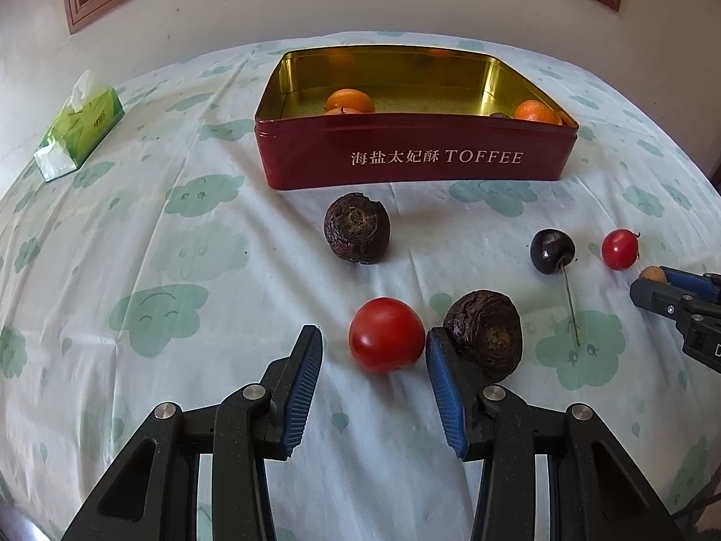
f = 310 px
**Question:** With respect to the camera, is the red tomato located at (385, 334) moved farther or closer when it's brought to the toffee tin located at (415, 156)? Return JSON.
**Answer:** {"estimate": "farther"}

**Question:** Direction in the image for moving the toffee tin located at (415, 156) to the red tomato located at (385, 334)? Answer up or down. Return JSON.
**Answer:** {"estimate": "down"}

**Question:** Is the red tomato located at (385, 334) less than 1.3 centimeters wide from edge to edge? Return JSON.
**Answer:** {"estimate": false}

